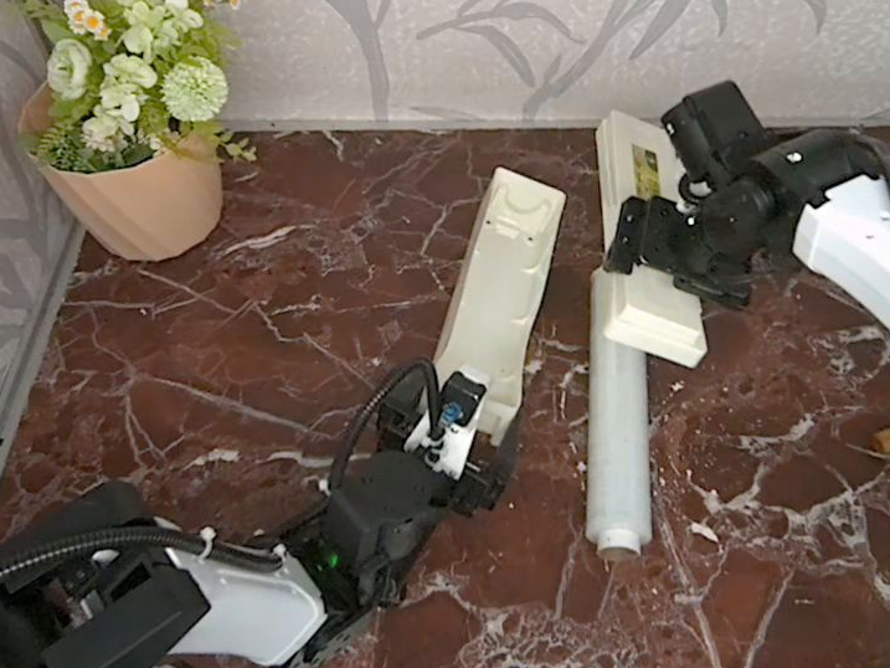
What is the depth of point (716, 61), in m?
1.207
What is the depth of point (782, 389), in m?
0.990
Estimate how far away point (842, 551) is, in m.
0.874
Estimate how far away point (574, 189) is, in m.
1.169
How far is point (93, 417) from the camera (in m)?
0.966
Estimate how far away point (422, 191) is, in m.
1.165
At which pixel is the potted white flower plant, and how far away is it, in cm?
(123, 113), 87.9 cm
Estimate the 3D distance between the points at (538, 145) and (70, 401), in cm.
63.7
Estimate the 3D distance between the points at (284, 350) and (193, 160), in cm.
23.2
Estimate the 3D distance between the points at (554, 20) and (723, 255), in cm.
52.0
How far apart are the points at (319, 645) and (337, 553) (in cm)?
6.3
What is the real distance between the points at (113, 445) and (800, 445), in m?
0.714
